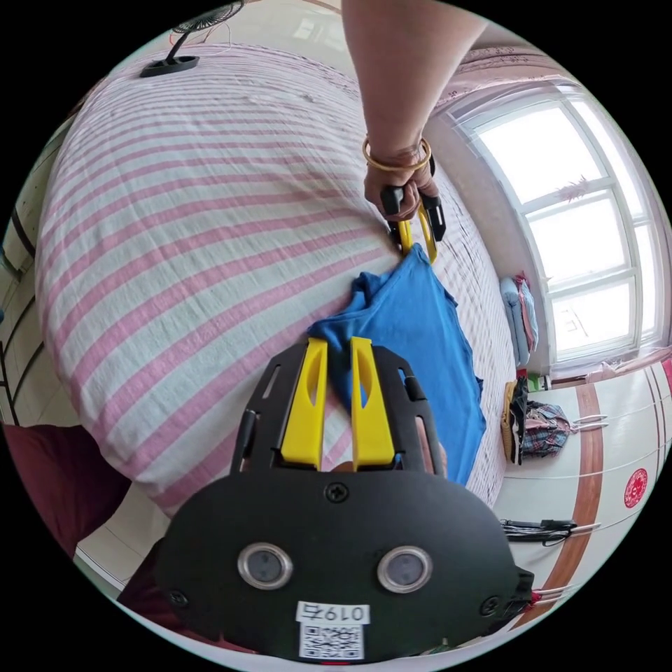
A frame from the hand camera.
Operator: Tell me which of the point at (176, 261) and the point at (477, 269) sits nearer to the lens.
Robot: The point at (176, 261).
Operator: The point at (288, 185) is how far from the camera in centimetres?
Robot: 21.1 centimeters.
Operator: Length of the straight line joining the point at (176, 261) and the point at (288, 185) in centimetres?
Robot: 18.1 centimeters.
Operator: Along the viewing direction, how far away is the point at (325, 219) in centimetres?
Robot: 23.9 centimeters.
